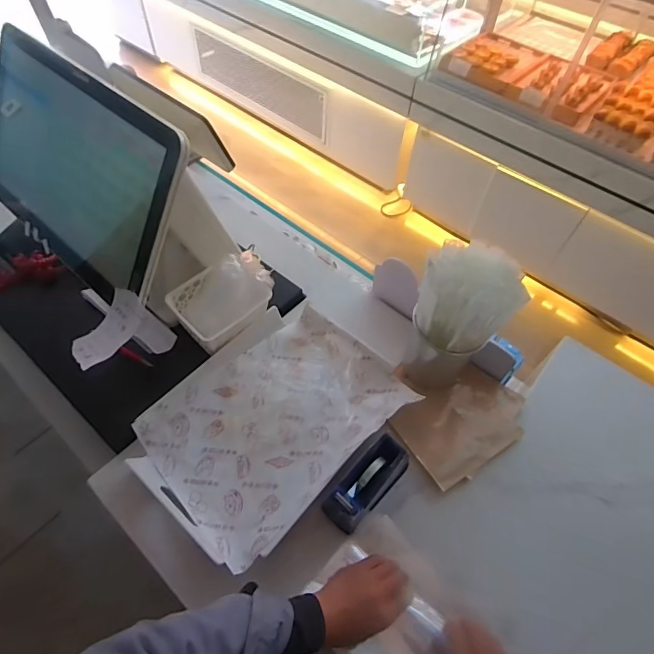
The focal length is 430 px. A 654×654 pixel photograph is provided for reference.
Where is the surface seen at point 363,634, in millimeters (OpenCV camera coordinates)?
(41, 344, 479)

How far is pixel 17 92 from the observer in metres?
0.582

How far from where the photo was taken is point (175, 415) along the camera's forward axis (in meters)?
0.684

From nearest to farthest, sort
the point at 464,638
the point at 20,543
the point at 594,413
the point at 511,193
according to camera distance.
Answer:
the point at 464,638, the point at 594,413, the point at 20,543, the point at 511,193

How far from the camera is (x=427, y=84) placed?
181.1cm

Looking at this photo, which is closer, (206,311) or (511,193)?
(206,311)

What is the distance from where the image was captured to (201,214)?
26.13 inches

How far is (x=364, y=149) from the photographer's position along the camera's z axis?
232.2 cm

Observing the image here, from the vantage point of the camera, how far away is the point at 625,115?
153.3 centimetres

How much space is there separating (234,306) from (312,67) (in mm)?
2142

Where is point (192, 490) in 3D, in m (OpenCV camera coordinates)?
(-0.193, 0.235, 0.617)

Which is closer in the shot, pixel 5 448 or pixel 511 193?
pixel 5 448

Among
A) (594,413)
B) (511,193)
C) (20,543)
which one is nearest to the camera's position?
(594,413)

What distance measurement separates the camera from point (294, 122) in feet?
8.479

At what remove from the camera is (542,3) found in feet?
7.035

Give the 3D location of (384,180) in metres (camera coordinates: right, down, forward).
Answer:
(0.315, -0.808, 2.370)

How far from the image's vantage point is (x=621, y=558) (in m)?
0.641

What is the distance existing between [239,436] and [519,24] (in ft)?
8.051

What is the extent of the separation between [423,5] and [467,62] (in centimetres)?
73.1

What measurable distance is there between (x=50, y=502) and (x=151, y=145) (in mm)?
1578

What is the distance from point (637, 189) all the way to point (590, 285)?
1.897ft

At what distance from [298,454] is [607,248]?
1.716 m
